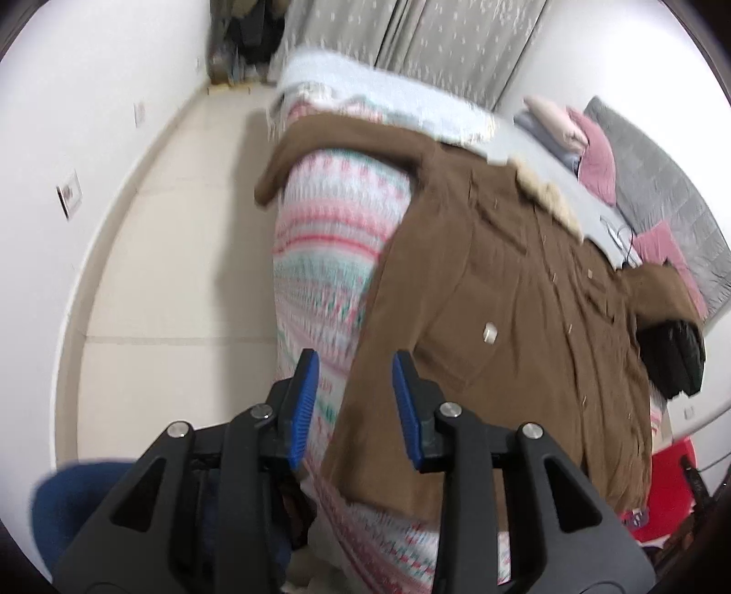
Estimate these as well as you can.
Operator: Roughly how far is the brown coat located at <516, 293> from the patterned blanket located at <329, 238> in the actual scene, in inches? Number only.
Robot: 8.5
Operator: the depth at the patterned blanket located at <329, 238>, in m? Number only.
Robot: 0.279
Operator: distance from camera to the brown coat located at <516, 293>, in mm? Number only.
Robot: 280
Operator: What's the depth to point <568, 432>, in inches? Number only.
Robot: 6.8
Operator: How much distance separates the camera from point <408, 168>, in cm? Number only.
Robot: 37.6
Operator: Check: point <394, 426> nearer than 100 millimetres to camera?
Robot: nope
